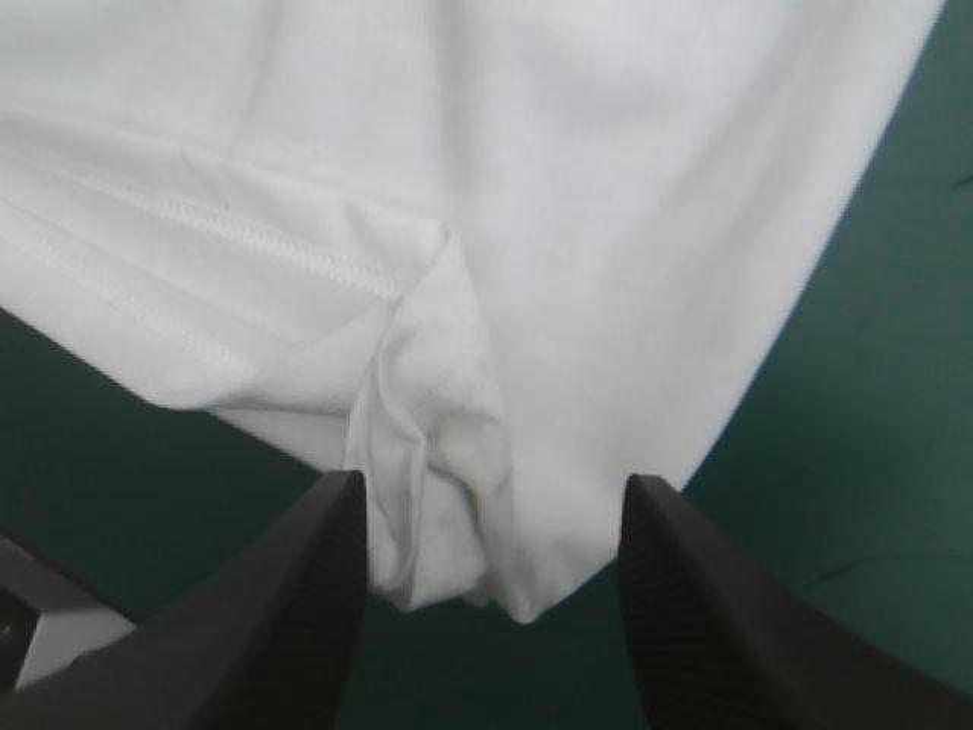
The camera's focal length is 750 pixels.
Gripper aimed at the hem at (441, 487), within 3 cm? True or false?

true

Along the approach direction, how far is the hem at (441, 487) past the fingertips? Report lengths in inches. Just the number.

1.3

